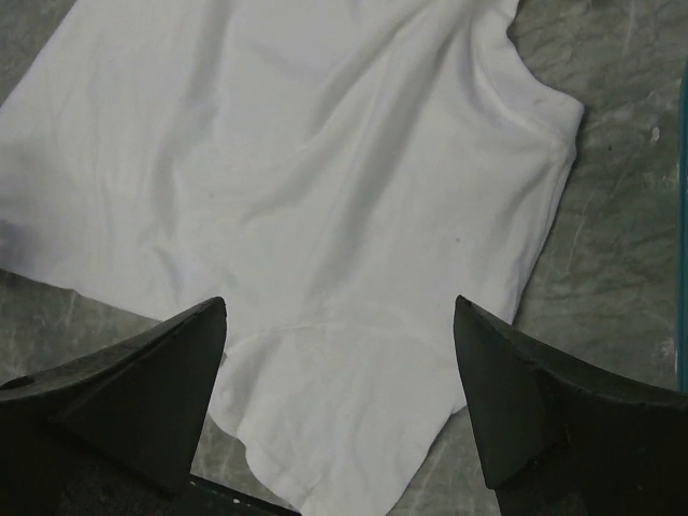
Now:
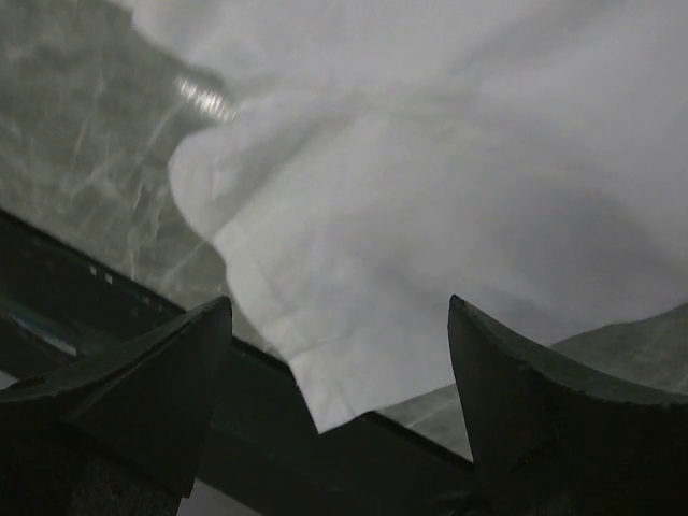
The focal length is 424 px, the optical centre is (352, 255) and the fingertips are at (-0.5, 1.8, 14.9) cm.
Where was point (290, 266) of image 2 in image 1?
[276, 437]
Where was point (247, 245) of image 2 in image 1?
[253, 431]
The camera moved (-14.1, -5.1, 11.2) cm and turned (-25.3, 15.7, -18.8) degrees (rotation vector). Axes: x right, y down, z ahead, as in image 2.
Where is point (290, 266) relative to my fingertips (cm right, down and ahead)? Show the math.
Match in image 1: (276, 437)
Lens distortion: small
Without the rotation = (276, 437) rotated by (25.3, -15.7, 18.8) degrees = (130, 195)
Shift in x = 130 - 290 = -160 px
Pixels from centre = 130 - 352 = -222 px
Depth = (focal length * move right - pixels from centre * move ahead) / shift = (424 * (-14.1) - (-222) * 11.2) / (-160) = (-5978.4 - (-2486.4)) / (-160) = -3492 / (-160) = 21.8 cm
Right of the camera = (x - centre x) * depth / focal length = (290 - 352) * 21.8 / 424 = -3.2 cm
Down from the camera = (y - centre y) * depth / focal length = (266 - 255) * 21.8 / 424 = 0.6 cm
From the fingertips = (right, down, depth) - fingertips = (-3.2, 0.6, 21.8) - (-0.5, 1.8, 14.9) = (-2.7, -1.2, 6.9) cm
Would closing now pinch that exact spot? no
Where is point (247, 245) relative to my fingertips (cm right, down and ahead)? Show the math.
Match in image 1: (253, 431)
Lens distortion: small
Without the rotation = (253, 431) rotated by (25.3, -15.7, 18.8) degrees = (105, 183)
Shift in x = 105 - 247 = -142 px
Pixels from centre = 105 - 352 = -247 px
Depth = (focal length * move right - pixels from centre * move ahead) / shift = (424 * (-14.1) - (-247) * 11.2) / (-142) = (-5978.4 - (-2766.4)) / (-142) = -3212 / (-142) = 22.6 cm
Right of the camera = (x - centre x) * depth / focal length = (247 - 352) * 22.6 / 424 = -5.6 cm
Down from the camera = (y - centre y) * depth / focal length = (245 - 255) * 22.6 / 424 = -0.5 cm
From the fingertips = (right, down, depth) - fingertips = (-5.6, -0.5, 22.6) - (-0.5, 1.8, 14.9) = (-5.1, -2.3, 7.7) cm
Would closing now pinch that exact spot? no
